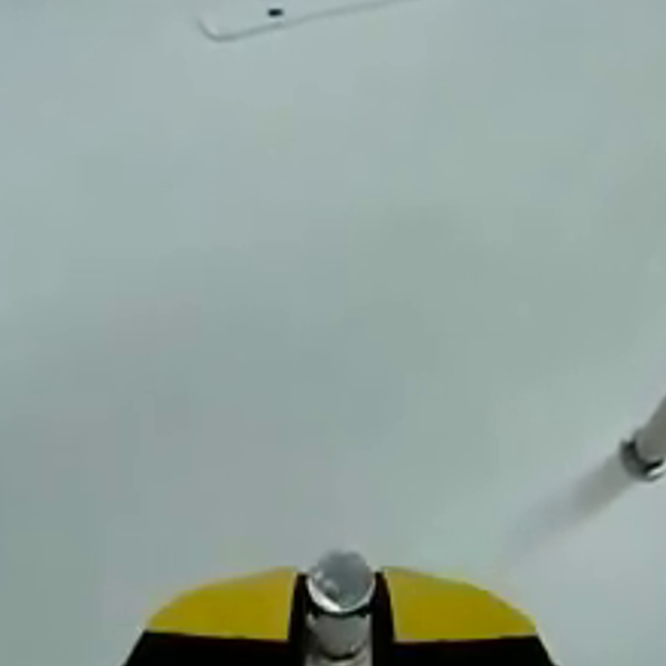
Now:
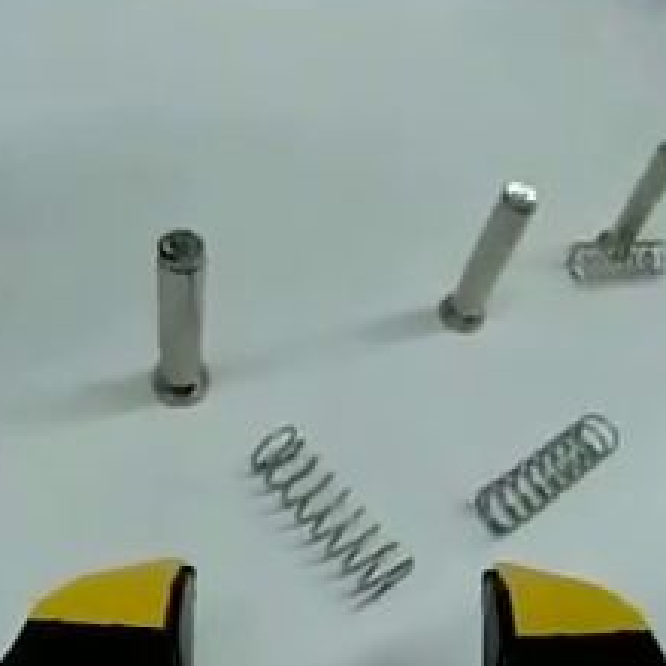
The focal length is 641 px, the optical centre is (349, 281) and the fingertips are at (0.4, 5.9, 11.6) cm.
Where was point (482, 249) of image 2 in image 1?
out of view
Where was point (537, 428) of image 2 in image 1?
out of view
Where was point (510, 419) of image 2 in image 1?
out of view
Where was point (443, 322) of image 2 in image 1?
[627, 471]
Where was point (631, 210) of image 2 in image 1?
out of view
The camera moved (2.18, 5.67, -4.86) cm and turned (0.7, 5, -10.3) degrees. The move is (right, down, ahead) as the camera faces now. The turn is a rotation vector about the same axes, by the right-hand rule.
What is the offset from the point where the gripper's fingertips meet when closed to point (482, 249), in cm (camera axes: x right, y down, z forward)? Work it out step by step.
In image 1: out of view, so can't triangulate
Estimated depth ≈ 20.1 cm
Right of the camera = (x − centre x) × depth / focal length = (482 − 349) × 20.1 / 641 = 4.2 cm
Down from the camera = (y − centre y) × depth / focal length = (249 − 281) × 20.1 / 641 = -1.0 cm
From the fingertips = (right, down, depth) − fingertips = (4.2, -1.0, 20.1) − (0.4, 5.9, 11.6) = (3.8, -6.9, 8.5) cm
If I closed now, would that point be between the fingertips? no
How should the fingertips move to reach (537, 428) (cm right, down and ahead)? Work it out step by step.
In image 1: out of view, so can't triangulate
Estimated depth ≈ 20.0 cm
Right of the camera ≈ 6.1 cm
Down from the camera ≈ 4.8 cm
From the fingertips = (right, down, depth) − fingertips = (6.1, 4.8, 20.0) − (0.4, 5.9, 11.6) = (5.7, -1.1, 8.4) cm
If I closed now, would that point be between the fingertips? no
